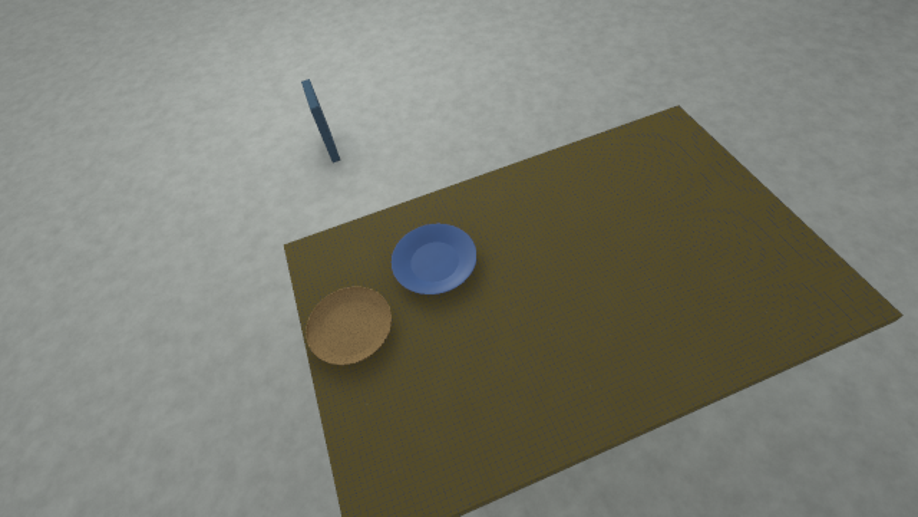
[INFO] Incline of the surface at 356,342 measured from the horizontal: 0 deg
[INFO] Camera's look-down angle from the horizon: 55 deg
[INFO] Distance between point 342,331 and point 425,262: 236 millimetres
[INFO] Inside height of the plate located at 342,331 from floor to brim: 18 millimetres
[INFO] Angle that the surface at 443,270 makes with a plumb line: 88 deg
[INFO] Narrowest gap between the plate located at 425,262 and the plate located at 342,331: 47 millimetres
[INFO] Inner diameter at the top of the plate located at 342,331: 178 millimetres
